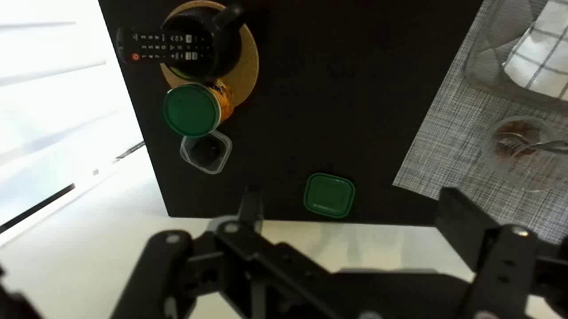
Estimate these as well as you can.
- real distance the mug located at x=228, y=53 to the remote located at x=153, y=46: 11.0 centimetres
- the remote located at x=153, y=46/the spot at pixel x=442, y=177 farther from lens: the spot at pixel x=442, y=177
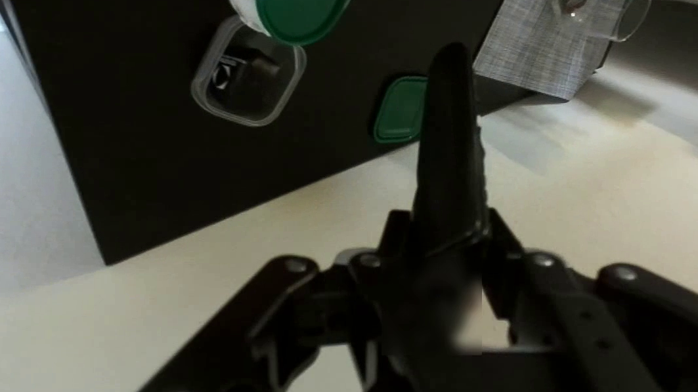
- real distance the spot at pixel x=265, y=93 to the spot at pixel x=146, y=224: 17.6 centimetres
- the spot at pixel x=50, y=330/the spot at pixel x=518, y=65 farther from lens: the spot at pixel x=518, y=65
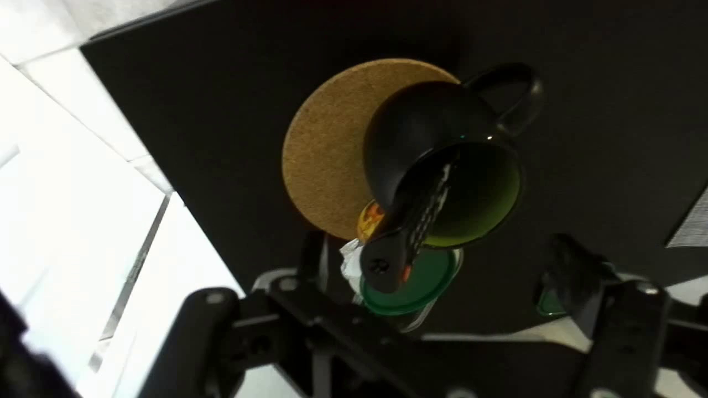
- real distance the mug located at x=428, y=119 to the remote located at x=385, y=260: 9.9 centimetres
- the mug located at x=428, y=119/the remote located at x=385, y=260 farther from lens: the mug
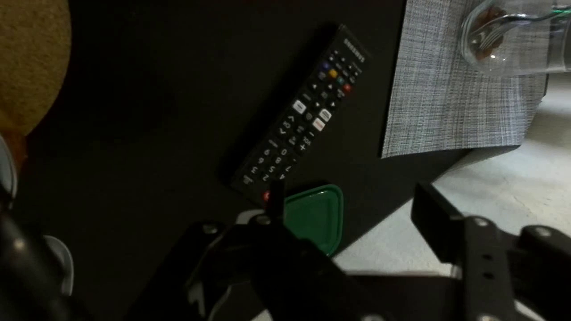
- real distance the spot at pixel x=264, y=184 to the spot at pixel x=473, y=154: 35.2 centimetres
- the spot at pixel x=299, y=121/the spot at pixel x=373, y=288 farther from lens: the spot at pixel x=299, y=121
